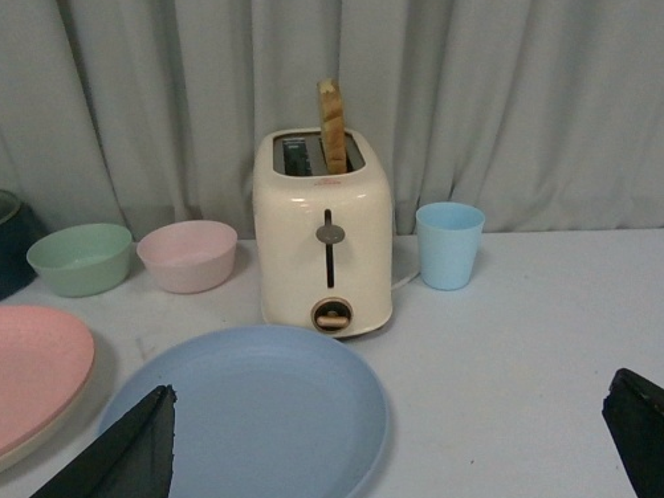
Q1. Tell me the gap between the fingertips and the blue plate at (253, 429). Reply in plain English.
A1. I estimate 354mm.

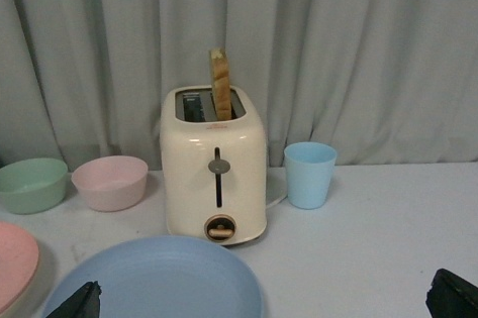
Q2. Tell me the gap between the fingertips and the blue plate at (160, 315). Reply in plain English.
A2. I estimate 353mm.

